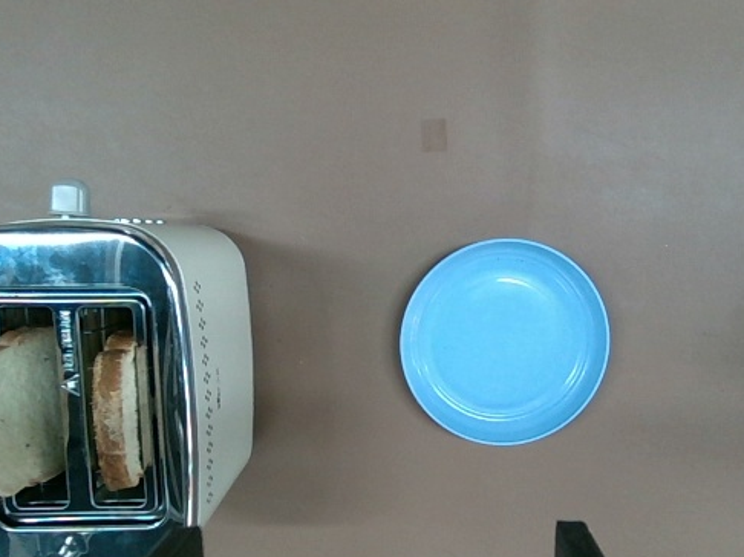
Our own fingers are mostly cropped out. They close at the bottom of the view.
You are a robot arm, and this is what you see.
left or right to line up w/ the toaster at (84, 276)?
left
Is the gripper currently to the right of the slice at (6, 427), so that it must move left?
Yes.
Is the blue plate at (505, 329) on the gripper's right or left side?
right
In the wrist cam, what up/down offset separates the end effector's pointing axis from the toaster at (84, 276), in meters? A rough figure will do. Digits only. Use signs: + is up.
+0.07
